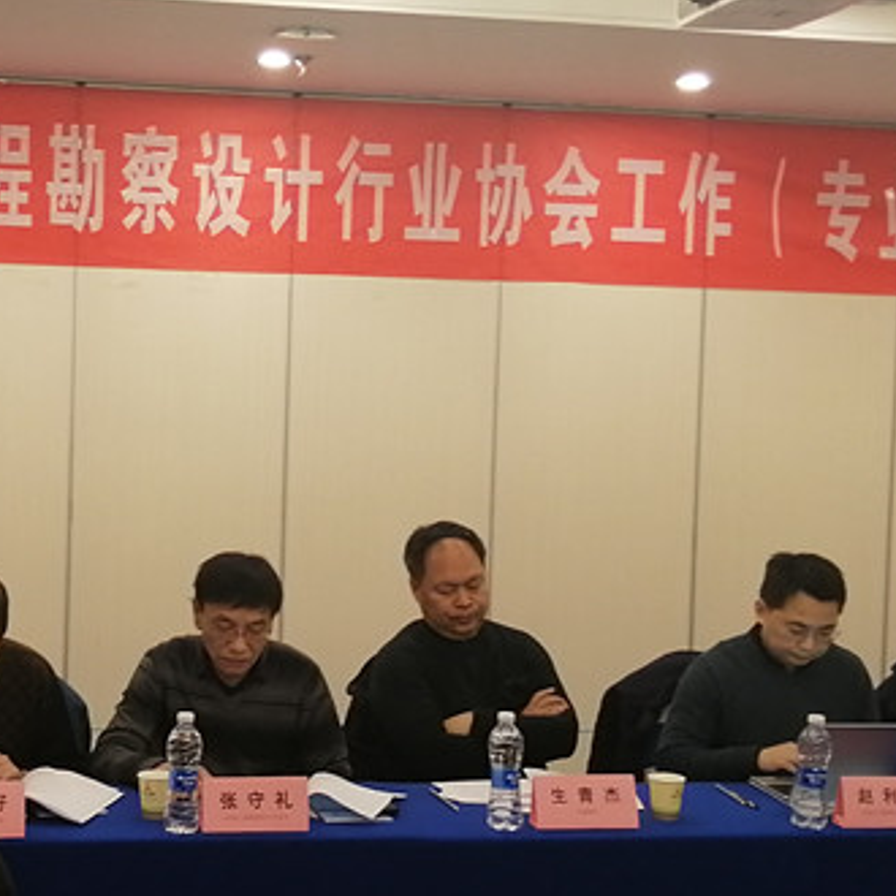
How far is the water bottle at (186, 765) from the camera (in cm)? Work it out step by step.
Edge pixels: (186, 710), (183, 834)
Real size ≈ 24.3 cm
Apparent size = √((186 − 183)² + (834 − 710)²) = 124 px
Focal length ≈ 1690 px
Depth = focal length × real size / apparent size = 1690 × 24.3 / 124 = 331.2 cm
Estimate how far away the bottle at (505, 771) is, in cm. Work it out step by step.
Edge pixels: (507, 710), (507, 832)
Real size ≈ 25.1 cm
Apparent size = 832 − 710 = 122 px
Depth = focal length × real size / apparent size = 1690 × 25.1 / 122 = 347.7 cm
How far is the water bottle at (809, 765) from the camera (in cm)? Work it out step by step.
Edge pixels: (812, 714), (812, 831)
Real size ≈ 24.2 cm
Apparent size = 831 − 714 = 117 px
Depth = focal length × real size / apparent size = 1690 × 24.2 / 117 = 349.6 cm
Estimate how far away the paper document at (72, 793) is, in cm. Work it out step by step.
Edge pixels: (23, 779), (108, 811)
Real size ≈ 18.7 cm
Apparent size = √((108 − 23)² + (811 − 779)²) = 91 px
Depth = focal length × real size / apparent size = 1690 × 18.7 / 91 = 347.3 cm
